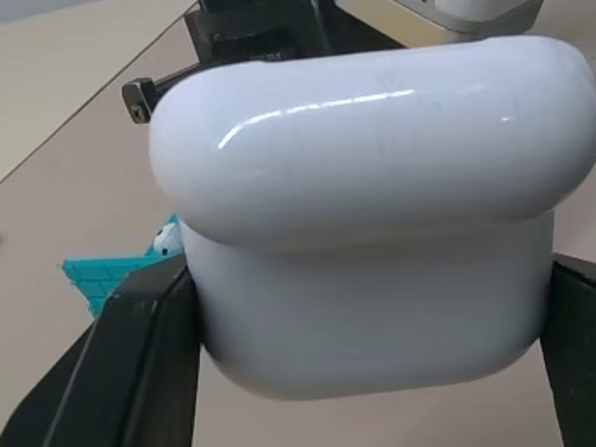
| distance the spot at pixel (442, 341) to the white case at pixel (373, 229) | 2.4 centimeters |
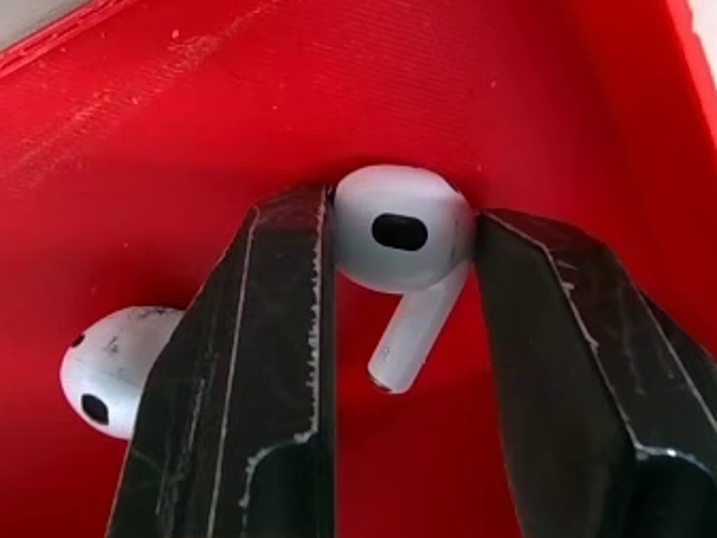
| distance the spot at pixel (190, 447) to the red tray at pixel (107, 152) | 4.9 centimeters |
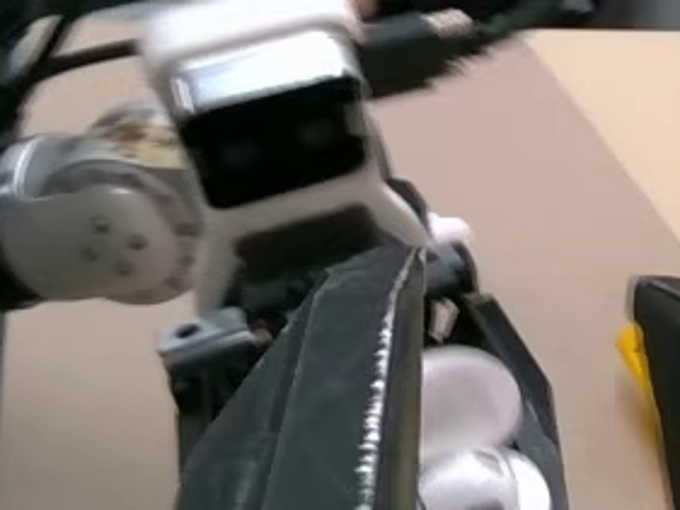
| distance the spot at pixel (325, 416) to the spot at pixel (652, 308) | 4.1 centimeters |
